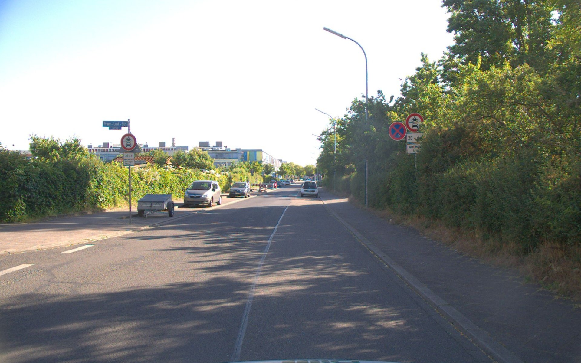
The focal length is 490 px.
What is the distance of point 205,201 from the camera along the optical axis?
98.1 ft

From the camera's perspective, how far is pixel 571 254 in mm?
6755

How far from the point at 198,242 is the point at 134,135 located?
6882 millimetres

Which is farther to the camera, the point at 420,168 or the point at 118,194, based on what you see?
the point at 118,194

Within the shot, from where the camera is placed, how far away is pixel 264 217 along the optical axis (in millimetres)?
19034

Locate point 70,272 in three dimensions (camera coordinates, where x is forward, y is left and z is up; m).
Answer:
(8.33, 3.83, -1.53)

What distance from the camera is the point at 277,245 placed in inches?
448

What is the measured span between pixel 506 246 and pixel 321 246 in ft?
13.0

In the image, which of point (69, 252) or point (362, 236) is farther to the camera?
point (362, 236)

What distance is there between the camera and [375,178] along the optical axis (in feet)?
73.1

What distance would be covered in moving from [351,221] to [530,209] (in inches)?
378

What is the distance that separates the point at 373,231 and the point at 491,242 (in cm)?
479

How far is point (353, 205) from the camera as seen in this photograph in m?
26.2

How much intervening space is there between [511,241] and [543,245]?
3.35 ft

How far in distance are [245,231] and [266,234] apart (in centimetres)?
103

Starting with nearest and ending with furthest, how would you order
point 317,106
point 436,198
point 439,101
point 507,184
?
1. point 507,184
2. point 436,198
3. point 439,101
4. point 317,106

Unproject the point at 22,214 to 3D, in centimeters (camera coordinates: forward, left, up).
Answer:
(1686, 940, -119)

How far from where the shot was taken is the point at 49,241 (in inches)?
491

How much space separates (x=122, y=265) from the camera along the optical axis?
348 inches

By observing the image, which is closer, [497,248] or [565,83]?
[565,83]

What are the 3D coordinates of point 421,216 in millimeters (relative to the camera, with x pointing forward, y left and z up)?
(15063, -3909, -1124)

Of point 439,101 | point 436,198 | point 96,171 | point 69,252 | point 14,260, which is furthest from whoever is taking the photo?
point 96,171

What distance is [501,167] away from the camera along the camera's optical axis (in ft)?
30.8
